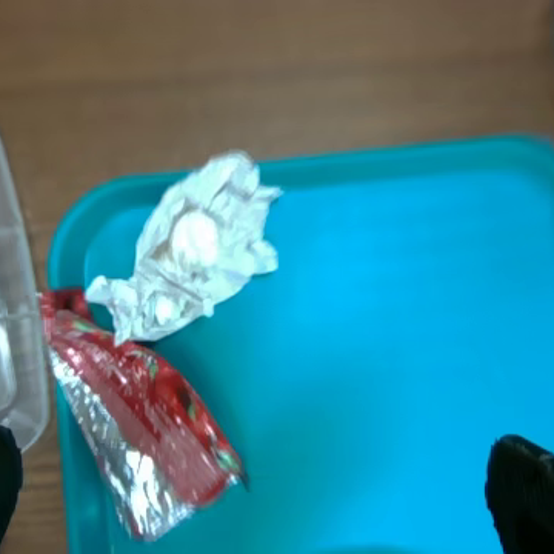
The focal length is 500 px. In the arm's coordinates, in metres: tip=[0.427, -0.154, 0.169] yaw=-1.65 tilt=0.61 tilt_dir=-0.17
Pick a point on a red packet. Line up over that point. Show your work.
Red packet: pixel (170, 467)
Going straight down, the gripper lands at: (232, 389)
Error right in the picture: about -0.030 m
Error up in the picture: about -0.035 m
Picture right, in the arm's axes = (cos(yaw), sin(yaw)) = (cos(-1.65), sin(-1.65)) = (-0.079, -0.997)
Picture up, in the arm's axes = (-sin(yaw), cos(yaw)) = (0.997, -0.079)
Move = error right * picture right + error up * picture up = -0.030 * (-0.079, -0.997) + (-0.035) * (0.997, -0.079) = (-0.033, 0.033) m
New position = tip + move = (0.427, -0.154) + (-0.033, 0.033) = (0.394, -0.121) m
Length of the move = sqrt((-0.033)^2 + 0.033^2) = 0.047 m
Already lined up (within 0.02 m)? 0.047 >= 0.02, so no
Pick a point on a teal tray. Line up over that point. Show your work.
Teal tray: pixel (430, 337)
Going straight down, the gripper lands at: (232, 389)
Error right in the picture: about 0.110 m
Error up in the picture: about 0.029 m
Picture right, in the arm's axes = (cos(yaw), sin(yaw)) = (cos(-1.65), sin(-1.65)) = (-0.079, -0.997)
Picture up, in the arm's axes = (-sin(yaw), cos(yaw)) = (0.997, -0.079)
Move = error right * picture right + error up * picture up = 0.110 * (-0.079, -0.997) + 0.029 * (0.997, -0.079) = (0.020, -0.112) m
New position = tip + move = (0.427, -0.154) + (0.020, -0.112) = (0.447, -0.266) m
Length of the move = sqrt(0.020^2 + (-0.112)^2) = 0.114 m
Already lined up (within 0.02 m)? 0.114 >= 0.02, so no
